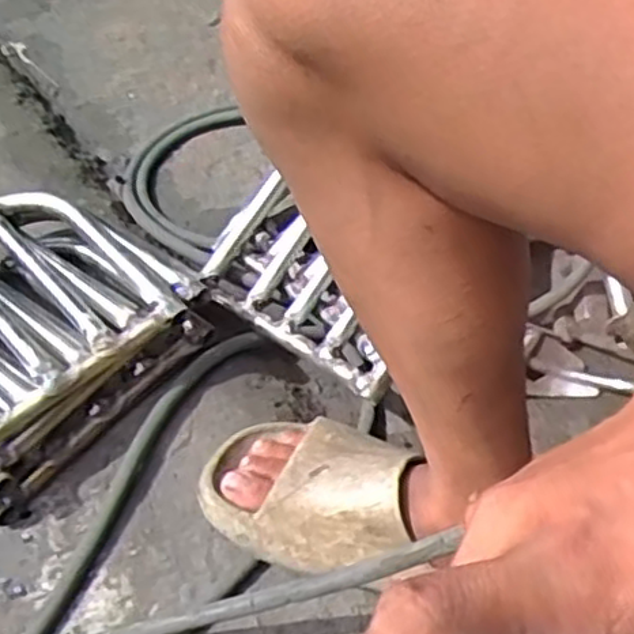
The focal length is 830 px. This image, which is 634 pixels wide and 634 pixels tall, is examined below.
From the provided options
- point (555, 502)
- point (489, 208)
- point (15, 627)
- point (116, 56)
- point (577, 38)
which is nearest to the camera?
point (555, 502)

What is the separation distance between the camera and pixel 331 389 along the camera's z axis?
83.6cm

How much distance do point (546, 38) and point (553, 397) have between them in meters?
0.555

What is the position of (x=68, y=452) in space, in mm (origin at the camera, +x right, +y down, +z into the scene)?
(-212, 116, 746)

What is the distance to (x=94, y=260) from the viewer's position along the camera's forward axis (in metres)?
0.885

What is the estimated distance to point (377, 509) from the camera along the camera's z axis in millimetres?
618

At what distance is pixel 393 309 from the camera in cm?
44.5

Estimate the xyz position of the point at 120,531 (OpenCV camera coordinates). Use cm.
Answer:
(-16.0, 17.6, 71.1)

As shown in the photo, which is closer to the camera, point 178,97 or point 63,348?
point 63,348

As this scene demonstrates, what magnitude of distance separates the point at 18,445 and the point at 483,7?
0.547 metres

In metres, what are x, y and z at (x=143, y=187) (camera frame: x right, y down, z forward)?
(-0.208, -0.158, 1.021)

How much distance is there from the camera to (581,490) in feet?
0.720

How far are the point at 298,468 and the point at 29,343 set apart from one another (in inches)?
10.29

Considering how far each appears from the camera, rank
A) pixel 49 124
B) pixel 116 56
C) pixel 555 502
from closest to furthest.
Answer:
pixel 555 502
pixel 49 124
pixel 116 56

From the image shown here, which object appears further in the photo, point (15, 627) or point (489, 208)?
point (15, 627)

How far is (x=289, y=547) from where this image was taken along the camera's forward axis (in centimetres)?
64.3

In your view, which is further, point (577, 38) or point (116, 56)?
point (116, 56)

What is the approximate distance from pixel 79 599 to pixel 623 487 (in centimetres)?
56.0

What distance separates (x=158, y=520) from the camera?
71.3 centimetres

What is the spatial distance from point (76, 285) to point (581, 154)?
575mm

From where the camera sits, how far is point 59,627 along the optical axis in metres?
0.663

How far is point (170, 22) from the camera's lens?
4.127 ft

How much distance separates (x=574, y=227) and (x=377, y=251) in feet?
0.349
